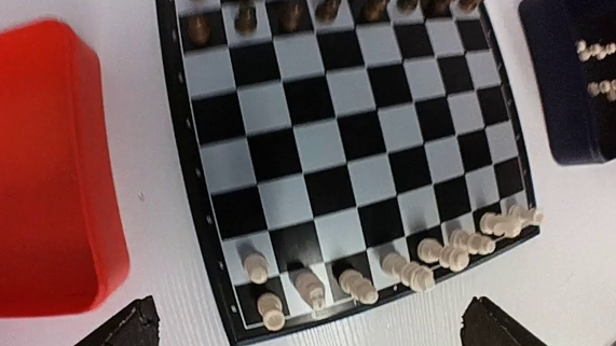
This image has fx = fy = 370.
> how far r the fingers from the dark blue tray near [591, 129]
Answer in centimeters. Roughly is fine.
31
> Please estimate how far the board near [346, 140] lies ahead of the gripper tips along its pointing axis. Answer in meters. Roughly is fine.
0.17
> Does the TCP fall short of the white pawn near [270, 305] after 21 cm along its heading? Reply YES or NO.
NO
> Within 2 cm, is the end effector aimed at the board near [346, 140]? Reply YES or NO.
NO
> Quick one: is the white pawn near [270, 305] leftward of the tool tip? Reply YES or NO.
YES
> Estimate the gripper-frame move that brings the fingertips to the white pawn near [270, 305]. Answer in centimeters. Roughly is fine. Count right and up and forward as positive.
(-3, -10, 9)
